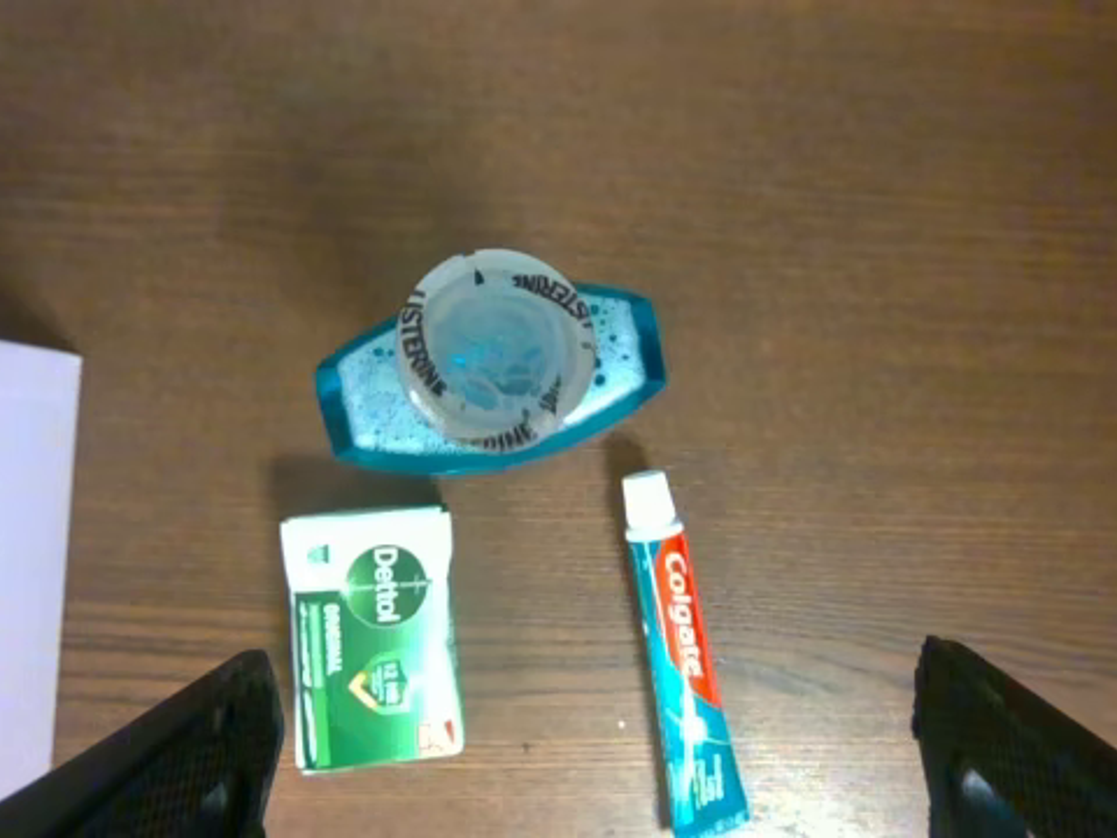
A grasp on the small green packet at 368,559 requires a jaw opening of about 5.3 centimeters.
